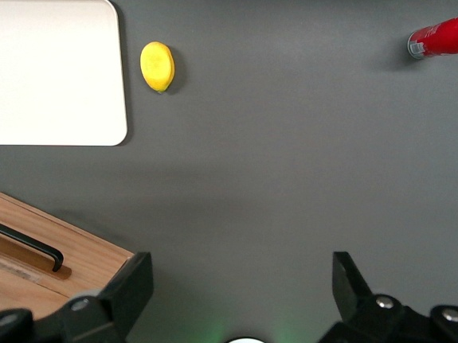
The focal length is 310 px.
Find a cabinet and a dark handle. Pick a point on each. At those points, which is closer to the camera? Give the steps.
Cabinet: at (72, 260), depth ≈ 56.0 cm
Dark handle: at (38, 246), depth ≈ 50.8 cm
Depths: 50.8 < 56.0
Answer: dark handle
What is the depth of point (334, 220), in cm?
64.4
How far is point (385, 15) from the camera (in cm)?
55.5
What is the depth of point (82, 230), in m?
0.647
